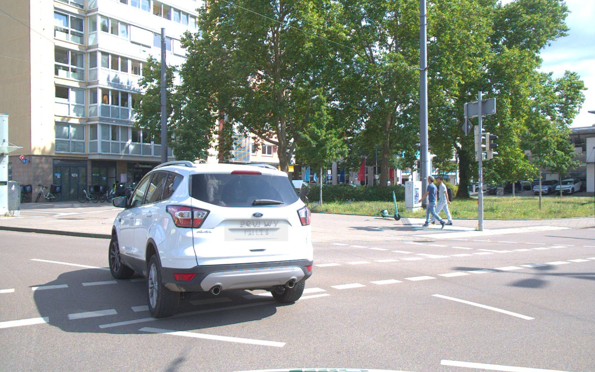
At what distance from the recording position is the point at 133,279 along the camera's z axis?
7595 millimetres

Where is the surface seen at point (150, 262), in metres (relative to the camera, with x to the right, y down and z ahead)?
(-1.76, 0.88, 5.81)

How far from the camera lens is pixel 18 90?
120 ft

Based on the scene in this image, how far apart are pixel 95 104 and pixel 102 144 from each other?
3.10 m

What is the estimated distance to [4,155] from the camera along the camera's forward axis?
21.6 meters

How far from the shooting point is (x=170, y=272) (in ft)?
15.7

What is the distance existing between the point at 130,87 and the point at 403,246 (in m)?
35.1

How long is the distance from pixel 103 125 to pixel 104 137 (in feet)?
2.97

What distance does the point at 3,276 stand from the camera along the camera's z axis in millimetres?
8153

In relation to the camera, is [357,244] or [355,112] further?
[355,112]

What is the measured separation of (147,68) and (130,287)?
3294 cm

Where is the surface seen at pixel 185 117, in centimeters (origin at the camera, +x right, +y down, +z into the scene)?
(-796, -422, 3405)

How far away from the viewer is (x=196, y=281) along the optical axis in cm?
484

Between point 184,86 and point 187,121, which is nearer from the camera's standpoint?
point 187,121

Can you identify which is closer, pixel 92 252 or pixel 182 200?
pixel 182 200

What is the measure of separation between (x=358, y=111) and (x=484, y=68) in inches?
433

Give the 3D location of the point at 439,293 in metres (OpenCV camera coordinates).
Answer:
(1.85, 1.42, 6.76)

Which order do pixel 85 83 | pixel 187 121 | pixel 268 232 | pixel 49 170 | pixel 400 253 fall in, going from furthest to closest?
pixel 85 83 → pixel 49 170 → pixel 187 121 → pixel 400 253 → pixel 268 232

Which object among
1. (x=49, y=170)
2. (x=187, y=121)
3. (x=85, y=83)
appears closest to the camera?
(x=187, y=121)

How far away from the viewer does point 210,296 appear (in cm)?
478

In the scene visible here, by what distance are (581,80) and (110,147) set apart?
1509 inches

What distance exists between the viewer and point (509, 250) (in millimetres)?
11488

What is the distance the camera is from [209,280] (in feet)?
15.6
